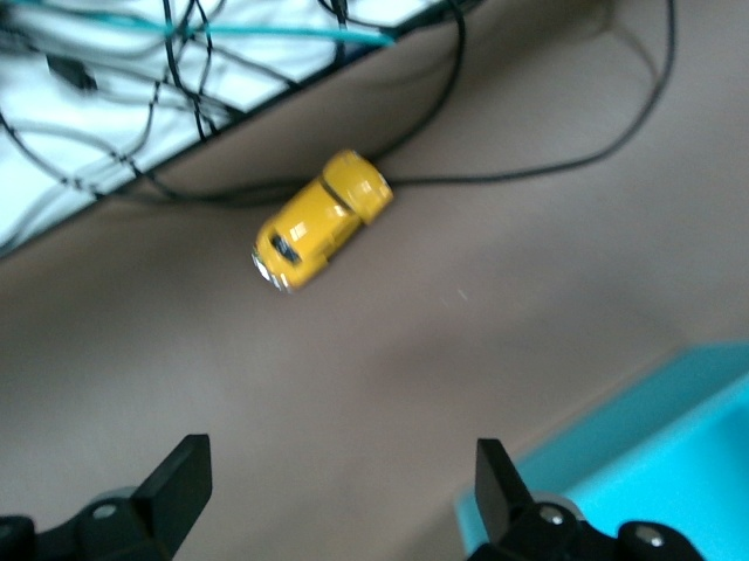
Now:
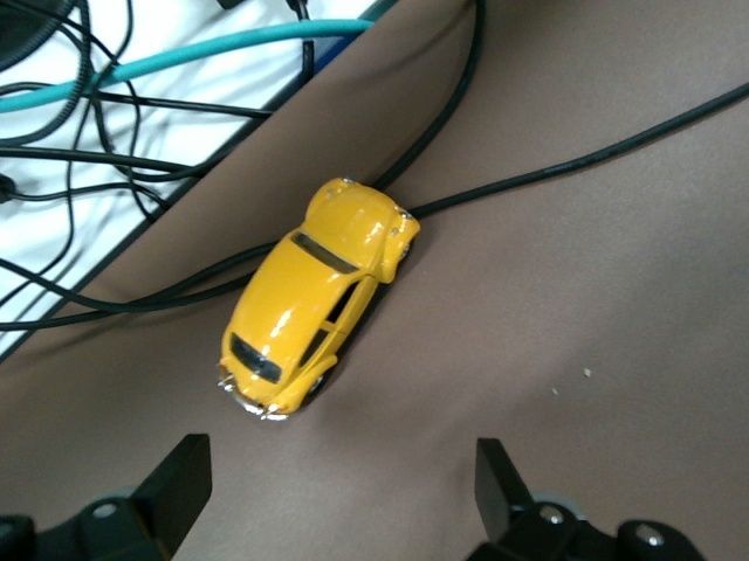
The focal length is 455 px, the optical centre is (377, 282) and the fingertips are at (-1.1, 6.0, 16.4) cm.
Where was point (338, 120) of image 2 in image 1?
[352, 107]
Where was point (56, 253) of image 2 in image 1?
[130, 144]
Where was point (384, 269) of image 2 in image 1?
[367, 215]
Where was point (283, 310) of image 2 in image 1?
[309, 225]
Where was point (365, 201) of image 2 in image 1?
[363, 169]
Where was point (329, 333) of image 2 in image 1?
[331, 246]
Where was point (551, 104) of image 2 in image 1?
[482, 136]
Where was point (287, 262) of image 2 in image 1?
[316, 197]
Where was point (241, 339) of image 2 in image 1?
[280, 236]
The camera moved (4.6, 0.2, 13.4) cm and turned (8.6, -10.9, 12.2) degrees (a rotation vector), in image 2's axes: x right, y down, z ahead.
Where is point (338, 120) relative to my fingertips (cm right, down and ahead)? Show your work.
Match in image 1: (352, 107)
Lens distortion: small
With the camera's turn undone = (352, 107) rotated by (-8.6, 10.9, -12.2) degrees = (410, 181)
Parallax in x = 410 - 338 = 72 px
Pixels from centre = 410 - 377 = 33 px
Depth = (focal length * move right - pixels from centre * move ahead) / parallax = (455 * 4.6 - 33 * 13.4) / 72 = (2093 - 442.2) / 72 = 1650.8 / 72 = 22.9 cm
Right of the camera = (x - centre x) * depth / focal length = (338 - 377) * 22.9 / 455 = -2.0 cm
Down from the camera = (y - centre y) * depth / focal length = (120 - 282) * 22.9 / 455 = -8.2 cm
From the fingertips = (right, down, depth) - fingertips = (-2.0, -8.2, 22.9) - (-1.1, 6.0, 16.4) = (-0.9, -14.2, 6.5) cm
Would closing now pinch that exact spot? no
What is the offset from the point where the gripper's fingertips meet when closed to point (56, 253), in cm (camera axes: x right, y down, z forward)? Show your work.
Match in image 1: (130, 144)
Lens distortion: small
With the camera's turn undone = (130, 144) rotated by (-8.6, 10.9, -12.2) degrees = (223, 264)
Parallax in x = 223 - 56 = 167 px
Pixels from centre = 223 - 377 = -154 px
Depth = (focal length * move right - pixels from centre * move ahead) / parallax = (455 * 4.6 - (-154) * 13.4) / 167 = (2093 - (-2063.6)) / 167 = 4156.6 / 167 = 24.9 cm
Right of the camera: about -17.8 cm
Down from the camera: about -1.6 cm
From the fingertips = (right, down, depth) - fingertips = (-17.8, -1.6, 24.9) - (-1.1, 6.0, 16.4) = (-16.7, -7.6, 8.5) cm
Would closing now pinch that exact spot? no
